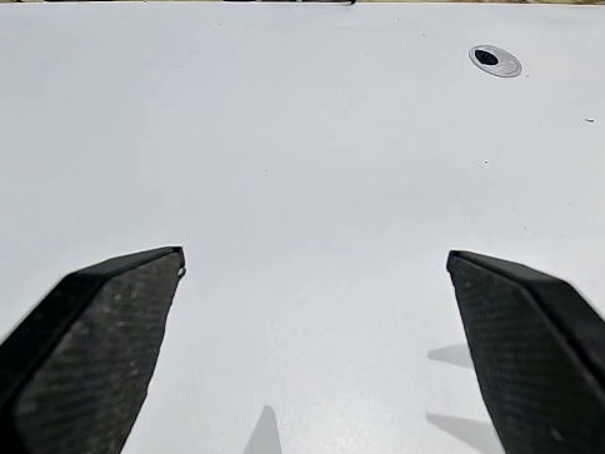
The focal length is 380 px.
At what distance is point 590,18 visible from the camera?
20.35 inches

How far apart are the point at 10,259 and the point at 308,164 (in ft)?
0.656

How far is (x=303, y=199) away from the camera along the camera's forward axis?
276 millimetres

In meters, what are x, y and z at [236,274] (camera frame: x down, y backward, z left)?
(0.029, -0.235, 0.041)

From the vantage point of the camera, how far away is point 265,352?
208mm

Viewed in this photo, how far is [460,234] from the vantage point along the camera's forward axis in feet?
0.890

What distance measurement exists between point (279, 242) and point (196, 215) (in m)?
0.059

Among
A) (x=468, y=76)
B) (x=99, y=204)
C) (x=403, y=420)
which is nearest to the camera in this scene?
(x=403, y=420)

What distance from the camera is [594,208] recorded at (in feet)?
0.993

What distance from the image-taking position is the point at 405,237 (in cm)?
26.5

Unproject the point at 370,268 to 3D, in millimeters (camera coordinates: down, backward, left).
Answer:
(27, -246, -45)

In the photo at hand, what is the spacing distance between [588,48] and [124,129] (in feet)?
1.742

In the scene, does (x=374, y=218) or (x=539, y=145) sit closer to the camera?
(x=374, y=218)

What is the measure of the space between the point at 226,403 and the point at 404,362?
100 millimetres

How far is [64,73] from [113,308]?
0.337 m

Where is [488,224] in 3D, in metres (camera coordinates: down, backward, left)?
(-0.002, -0.280, -0.139)

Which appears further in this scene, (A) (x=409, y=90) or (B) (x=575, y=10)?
(B) (x=575, y=10)

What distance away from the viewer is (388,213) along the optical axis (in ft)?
0.909

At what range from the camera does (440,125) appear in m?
0.345

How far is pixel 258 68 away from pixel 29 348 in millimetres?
348

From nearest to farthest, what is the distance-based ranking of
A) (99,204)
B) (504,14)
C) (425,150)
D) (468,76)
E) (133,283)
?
(133,283)
(99,204)
(425,150)
(468,76)
(504,14)

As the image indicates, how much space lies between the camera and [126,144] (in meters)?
0.290

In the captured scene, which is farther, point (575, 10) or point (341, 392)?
point (575, 10)
